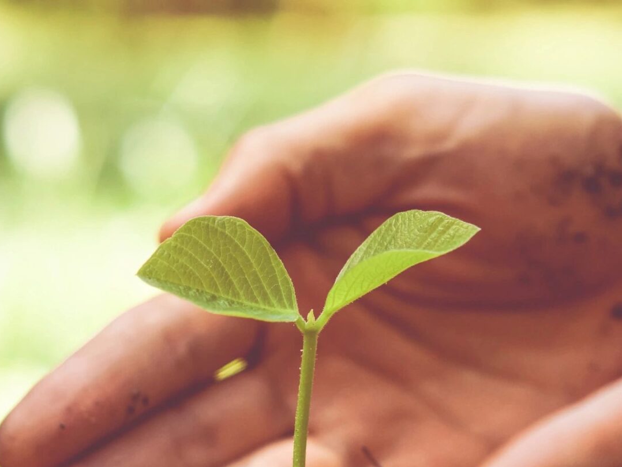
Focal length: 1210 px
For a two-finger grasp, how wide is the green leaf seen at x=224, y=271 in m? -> Maybe 0.021m.
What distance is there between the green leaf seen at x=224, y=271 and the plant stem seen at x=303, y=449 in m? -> My estimate is 0.043m.
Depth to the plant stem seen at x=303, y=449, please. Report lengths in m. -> I'd estimate 0.269m.
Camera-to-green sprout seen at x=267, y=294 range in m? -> 0.264m from the camera.
